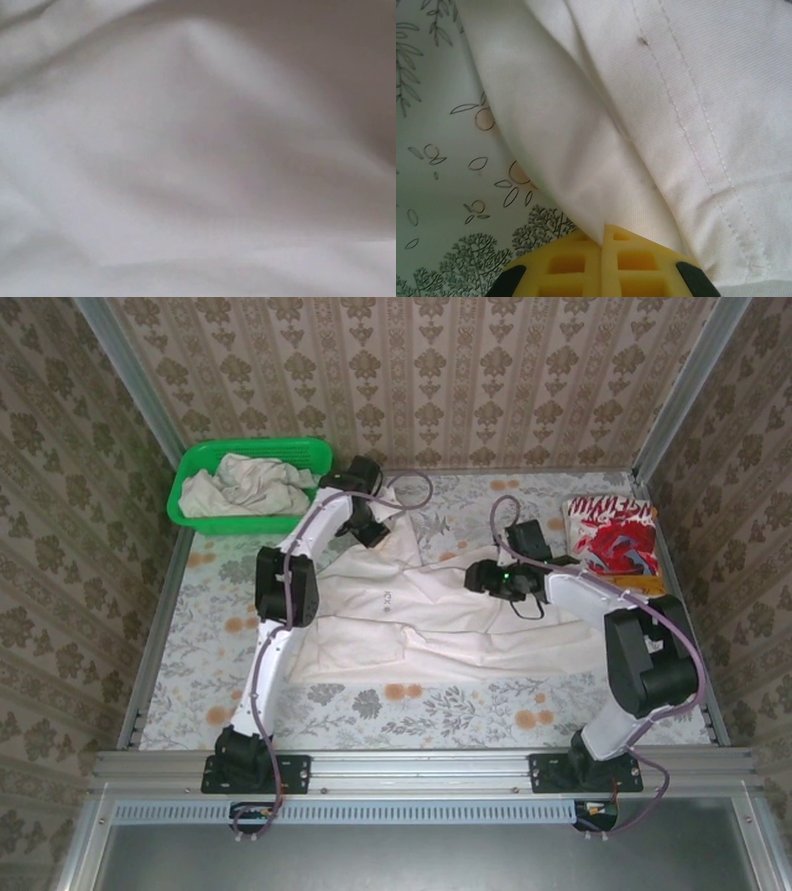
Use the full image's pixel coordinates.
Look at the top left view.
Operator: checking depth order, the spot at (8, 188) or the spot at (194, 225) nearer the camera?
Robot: The spot at (194, 225), by the look of it.
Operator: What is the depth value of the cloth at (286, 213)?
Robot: Its depth is about 15.2cm.
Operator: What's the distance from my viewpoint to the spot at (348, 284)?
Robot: It's roughly 14.8cm from the lens.
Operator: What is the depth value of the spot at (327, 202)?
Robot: Approximately 14.7cm.
